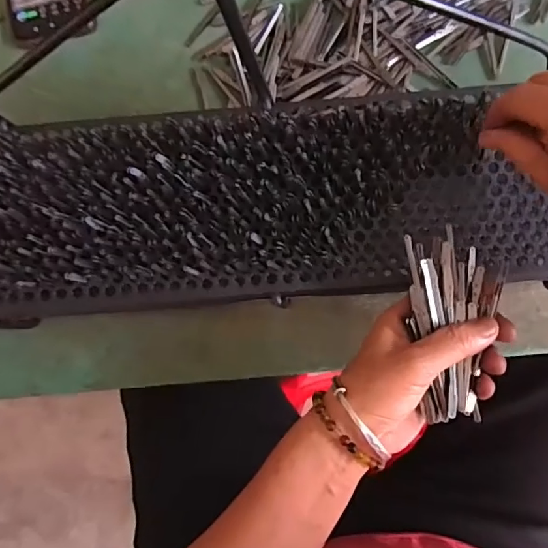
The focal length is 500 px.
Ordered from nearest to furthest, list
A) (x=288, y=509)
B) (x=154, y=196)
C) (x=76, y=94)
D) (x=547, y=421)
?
(x=288, y=509) → (x=154, y=196) → (x=547, y=421) → (x=76, y=94)

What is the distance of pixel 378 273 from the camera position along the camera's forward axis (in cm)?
35.7

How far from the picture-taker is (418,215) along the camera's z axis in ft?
1.155

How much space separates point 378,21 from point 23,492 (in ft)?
3.740

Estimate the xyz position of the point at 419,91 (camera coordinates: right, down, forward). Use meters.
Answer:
(0.129, -0.160, 0.426)

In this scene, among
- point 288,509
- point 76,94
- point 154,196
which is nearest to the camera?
point 288,509

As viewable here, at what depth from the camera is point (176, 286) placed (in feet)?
1.235

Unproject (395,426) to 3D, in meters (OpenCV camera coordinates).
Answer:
(0.075, 0.093, 0.301)

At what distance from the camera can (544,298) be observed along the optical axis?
15.23 inches

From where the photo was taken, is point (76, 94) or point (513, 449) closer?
point (513, 449)

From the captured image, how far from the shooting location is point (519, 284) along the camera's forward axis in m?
0.393

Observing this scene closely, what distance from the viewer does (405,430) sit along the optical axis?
311 millimetres

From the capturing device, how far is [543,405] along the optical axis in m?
0.421

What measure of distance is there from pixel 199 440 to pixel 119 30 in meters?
0.442

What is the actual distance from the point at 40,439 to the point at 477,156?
109.3 cm

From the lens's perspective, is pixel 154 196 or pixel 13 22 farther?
pixel 13 22

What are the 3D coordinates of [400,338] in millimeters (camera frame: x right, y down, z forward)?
(80, 40, 306)

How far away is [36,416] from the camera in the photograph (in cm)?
113.4

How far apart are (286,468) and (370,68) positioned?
330mm

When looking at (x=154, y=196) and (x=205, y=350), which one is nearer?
(x=154, y=196)

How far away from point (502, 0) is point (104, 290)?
41.0cm

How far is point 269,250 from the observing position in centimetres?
36.5

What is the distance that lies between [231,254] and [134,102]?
0.194 meters
